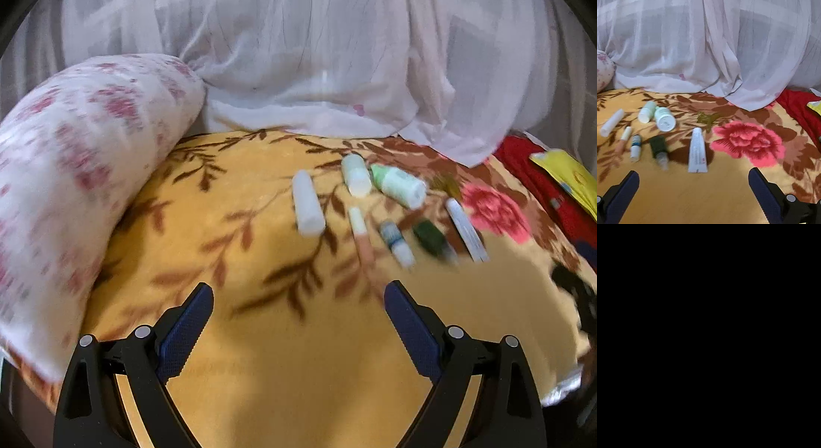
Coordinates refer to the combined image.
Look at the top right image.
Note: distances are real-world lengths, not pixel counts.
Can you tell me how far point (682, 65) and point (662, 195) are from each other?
483 mm

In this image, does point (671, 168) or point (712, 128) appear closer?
point (671, 168)

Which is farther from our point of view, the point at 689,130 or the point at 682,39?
the point at 682,39

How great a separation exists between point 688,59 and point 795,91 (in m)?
0.477

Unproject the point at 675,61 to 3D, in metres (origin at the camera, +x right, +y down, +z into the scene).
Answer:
(-0.134, -0.215, 0.530)

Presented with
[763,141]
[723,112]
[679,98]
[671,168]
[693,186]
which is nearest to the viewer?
[693,186]

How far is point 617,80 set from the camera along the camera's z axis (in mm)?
602

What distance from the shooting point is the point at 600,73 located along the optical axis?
471 mm

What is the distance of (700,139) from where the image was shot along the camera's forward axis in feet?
0.987

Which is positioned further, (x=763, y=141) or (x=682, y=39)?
(x=682, y=39)

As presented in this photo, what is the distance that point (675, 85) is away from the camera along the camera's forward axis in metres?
0.566

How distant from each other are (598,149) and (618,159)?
0.072 meters

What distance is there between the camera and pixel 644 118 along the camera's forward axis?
0.353 metres

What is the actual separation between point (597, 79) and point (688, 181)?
1.982 feet

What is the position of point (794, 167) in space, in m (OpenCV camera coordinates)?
(0.211, 0.120, 0.259)

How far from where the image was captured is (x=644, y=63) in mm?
551

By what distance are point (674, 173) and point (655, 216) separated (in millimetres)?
98

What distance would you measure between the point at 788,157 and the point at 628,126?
44.2 centimetres

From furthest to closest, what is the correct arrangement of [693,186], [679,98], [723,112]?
[679,98] > [723,112] > [693,186]

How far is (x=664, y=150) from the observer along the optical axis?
25.6 centimetres

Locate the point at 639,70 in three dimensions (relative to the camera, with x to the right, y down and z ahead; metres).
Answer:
(-0.325, -0.215, 0.575)

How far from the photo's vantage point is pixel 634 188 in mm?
80

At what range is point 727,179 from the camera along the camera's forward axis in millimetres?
229
